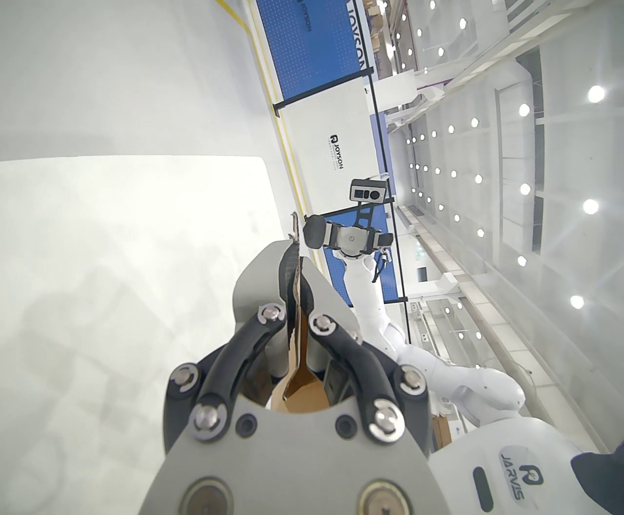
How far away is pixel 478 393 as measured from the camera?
54.1cm

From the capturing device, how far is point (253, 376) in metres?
0.079

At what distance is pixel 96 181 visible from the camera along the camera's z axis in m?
0.237

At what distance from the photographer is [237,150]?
180.5 cm

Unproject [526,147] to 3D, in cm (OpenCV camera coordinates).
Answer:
(405.7, -204.1, 383.8)

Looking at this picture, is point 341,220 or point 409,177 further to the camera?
point 409,177

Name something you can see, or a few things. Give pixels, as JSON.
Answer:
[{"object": "carton", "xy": [298, 390]}]

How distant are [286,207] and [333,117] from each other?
1.222 m

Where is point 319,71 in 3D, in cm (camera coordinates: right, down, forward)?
(24.6, -217.4, 258.5)

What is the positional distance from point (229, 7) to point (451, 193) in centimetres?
637.7

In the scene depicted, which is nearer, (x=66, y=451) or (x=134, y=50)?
(x=66, y=451)

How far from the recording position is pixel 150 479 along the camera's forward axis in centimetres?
23.5

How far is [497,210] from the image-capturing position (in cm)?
475.8

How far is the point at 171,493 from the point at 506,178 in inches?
247.05

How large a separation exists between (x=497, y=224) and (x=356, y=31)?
4.736 metres

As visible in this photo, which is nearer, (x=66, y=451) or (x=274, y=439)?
(x=274, y=439)

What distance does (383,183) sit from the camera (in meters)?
0.430
